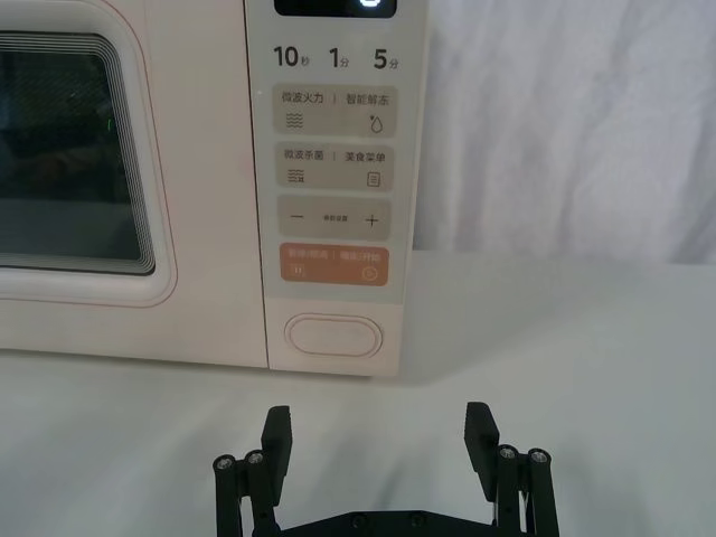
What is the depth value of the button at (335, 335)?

It's about 25.9 centimeters away.

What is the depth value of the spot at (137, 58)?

It's about 20.2 centimeters away.

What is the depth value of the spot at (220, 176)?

It's about 22.3 centimeters away.

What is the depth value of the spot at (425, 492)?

It's about 21.7 centimeters away.

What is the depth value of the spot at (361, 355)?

It's about 26.5 centimeters away.

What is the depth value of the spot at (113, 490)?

It's about 20.9 centimeters away.

